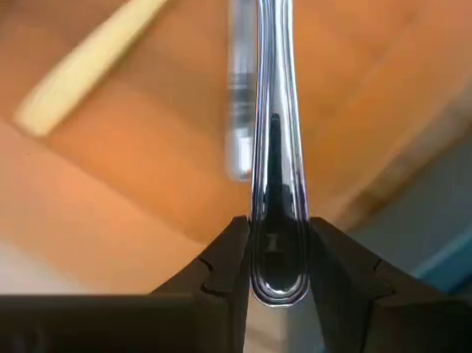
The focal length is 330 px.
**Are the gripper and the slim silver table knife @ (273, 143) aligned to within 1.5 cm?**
no

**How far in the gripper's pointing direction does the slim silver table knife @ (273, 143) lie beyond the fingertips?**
0.2 in

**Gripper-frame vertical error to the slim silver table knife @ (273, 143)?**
1.1 in up

